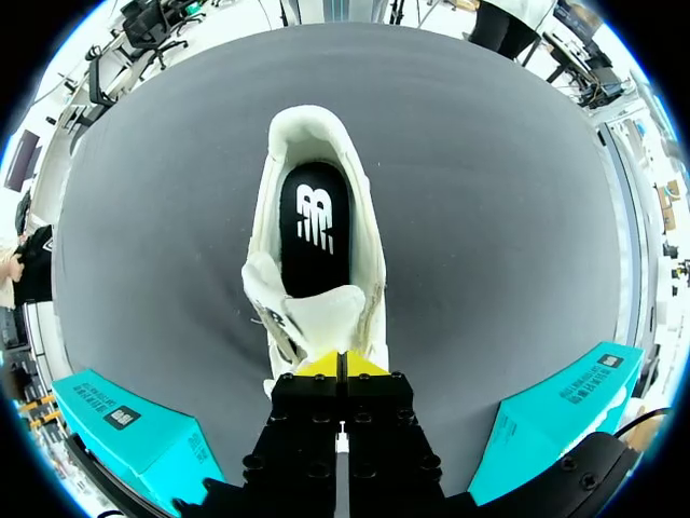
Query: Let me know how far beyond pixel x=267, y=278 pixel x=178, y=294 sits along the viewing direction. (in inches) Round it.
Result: 4in.
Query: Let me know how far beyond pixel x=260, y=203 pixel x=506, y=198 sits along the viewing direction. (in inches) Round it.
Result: 3in.
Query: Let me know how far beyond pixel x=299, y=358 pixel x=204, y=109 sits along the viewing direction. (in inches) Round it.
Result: 4in.
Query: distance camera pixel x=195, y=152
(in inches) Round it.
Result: Its depth is about 9in.
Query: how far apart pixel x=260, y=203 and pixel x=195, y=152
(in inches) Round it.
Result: Roughly 8in in a straight line.
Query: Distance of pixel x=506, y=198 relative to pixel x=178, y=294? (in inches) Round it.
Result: They're about 16in apart.
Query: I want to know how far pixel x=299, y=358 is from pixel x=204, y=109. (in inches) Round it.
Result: Roughly 14in in a straight line.
